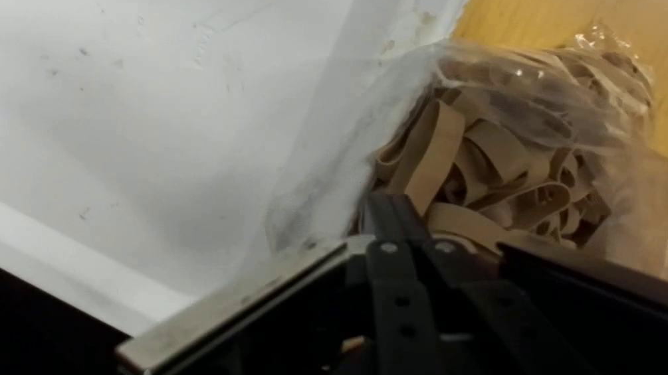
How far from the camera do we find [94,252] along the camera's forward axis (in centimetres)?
28.2

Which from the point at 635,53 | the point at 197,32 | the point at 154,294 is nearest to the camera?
the point at 197,32

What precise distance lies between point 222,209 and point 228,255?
0.027 m

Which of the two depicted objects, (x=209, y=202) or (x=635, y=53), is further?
(x=635, y=53)

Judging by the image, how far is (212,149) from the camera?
250 millimetres

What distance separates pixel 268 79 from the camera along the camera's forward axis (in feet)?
0.767

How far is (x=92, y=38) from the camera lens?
0.244 m

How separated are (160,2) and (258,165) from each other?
0.306 feet

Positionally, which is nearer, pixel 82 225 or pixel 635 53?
pixel 82 225

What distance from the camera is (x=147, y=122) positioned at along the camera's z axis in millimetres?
252

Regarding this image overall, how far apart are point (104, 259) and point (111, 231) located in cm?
2.0

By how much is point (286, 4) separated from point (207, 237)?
130 mm

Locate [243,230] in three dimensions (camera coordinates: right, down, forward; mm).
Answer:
(-49, 23, 261)

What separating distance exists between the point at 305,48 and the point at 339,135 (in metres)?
0.044

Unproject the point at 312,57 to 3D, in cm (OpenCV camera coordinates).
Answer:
(-1.0, -6.1, 22.6)

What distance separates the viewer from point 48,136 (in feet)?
0.863

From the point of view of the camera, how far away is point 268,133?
24.1 centimetres

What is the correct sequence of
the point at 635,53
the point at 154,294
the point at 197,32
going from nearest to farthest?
the point at 197,32
the point at 154,294
the point at 635,53

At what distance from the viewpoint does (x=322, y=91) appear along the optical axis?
229 mm

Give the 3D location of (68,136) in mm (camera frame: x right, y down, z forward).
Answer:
(-146, -28, 262)

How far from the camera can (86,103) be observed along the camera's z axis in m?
0.255

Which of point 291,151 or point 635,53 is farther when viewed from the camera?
point 635,53

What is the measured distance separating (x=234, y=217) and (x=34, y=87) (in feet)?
0.427
